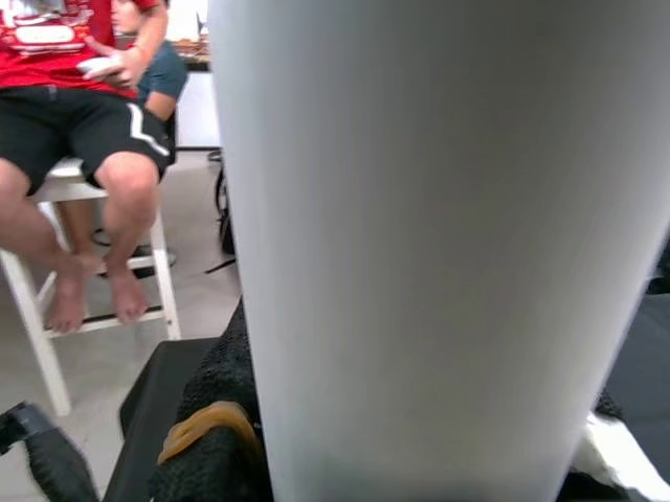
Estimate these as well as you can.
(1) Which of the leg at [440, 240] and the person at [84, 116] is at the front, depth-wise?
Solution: The leg.
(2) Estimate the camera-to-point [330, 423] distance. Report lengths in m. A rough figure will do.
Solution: 0.06m.
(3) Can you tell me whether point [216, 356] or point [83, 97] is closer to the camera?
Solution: Point [216, 356].
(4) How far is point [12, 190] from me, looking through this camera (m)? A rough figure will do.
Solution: 0.90m.
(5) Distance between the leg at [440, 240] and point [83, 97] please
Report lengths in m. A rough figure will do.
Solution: 1.18m.
